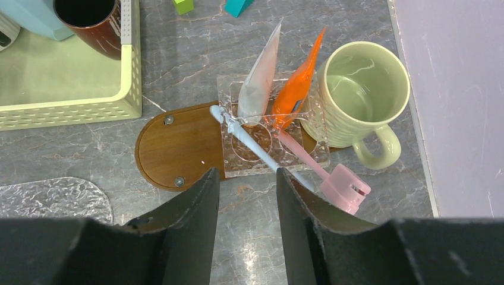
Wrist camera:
Determine whether the gripper is lined up with the orange toothpaste tube at 289,101 to a tolerance of 2cm. Yes or no?

no

Determine the left-right offset of the tray at 67,86 from the fingertips. (in centimetres) Leave out the unit. Count right as positive.

-24.5

What is the projected distance from the fingertips to the pale green mug at 362,79 along the approach direction, in centimetres? Leave out the unit.

18.4

lateral offset of the pale green mug at 362,79 from the gripper fingers, in centimetres? Leave out the unit. Positive means right.

14.3

What's the remaining forward stroke to the orange toothpaste tube at 289,101, in centimetres? Leave out the unit.

9.6

if the hand moves 30cm straight ahead, does it still fall short of the tray at 67,86
Yes or no?

no

